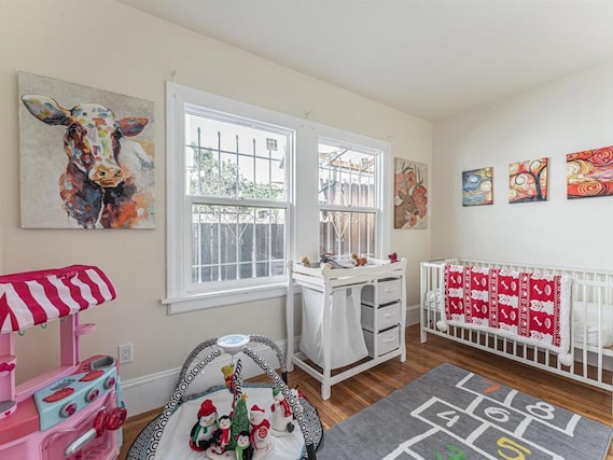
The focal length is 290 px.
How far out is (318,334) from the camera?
2.09 meters

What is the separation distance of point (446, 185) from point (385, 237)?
105cm

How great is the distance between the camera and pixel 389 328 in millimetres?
2322

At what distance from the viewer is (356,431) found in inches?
62.5

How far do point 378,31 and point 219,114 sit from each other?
47.9 inches

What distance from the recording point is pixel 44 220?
153cm

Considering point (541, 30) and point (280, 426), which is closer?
point (280, 426)

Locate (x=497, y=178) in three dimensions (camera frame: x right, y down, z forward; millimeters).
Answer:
(1939, -524, 2857)

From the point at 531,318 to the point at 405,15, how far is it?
216 centimetres

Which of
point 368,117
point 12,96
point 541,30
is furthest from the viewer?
point 368,117

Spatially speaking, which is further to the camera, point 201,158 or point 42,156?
point 201,158

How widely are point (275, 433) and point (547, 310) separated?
1.90 m

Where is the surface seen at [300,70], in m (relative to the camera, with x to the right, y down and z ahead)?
(-0.05, -1.31, 2.38)

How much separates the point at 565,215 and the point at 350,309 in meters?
2.04

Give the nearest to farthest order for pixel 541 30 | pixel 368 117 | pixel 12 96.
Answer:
1. pixel 12 96
2. pixel 541 30
3. pixel 368 117

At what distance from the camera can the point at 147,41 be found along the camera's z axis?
1.80 m

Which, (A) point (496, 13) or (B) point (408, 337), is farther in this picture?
(B) point (408, 337)

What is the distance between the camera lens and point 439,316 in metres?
2.91

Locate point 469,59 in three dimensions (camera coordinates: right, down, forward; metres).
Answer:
(1.25, -1.31, 2.17)

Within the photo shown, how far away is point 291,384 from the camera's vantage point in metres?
2.10

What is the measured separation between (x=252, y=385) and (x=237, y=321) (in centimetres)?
44

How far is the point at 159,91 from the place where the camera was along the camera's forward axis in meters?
1.84

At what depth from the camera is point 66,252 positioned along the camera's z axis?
5.25ft
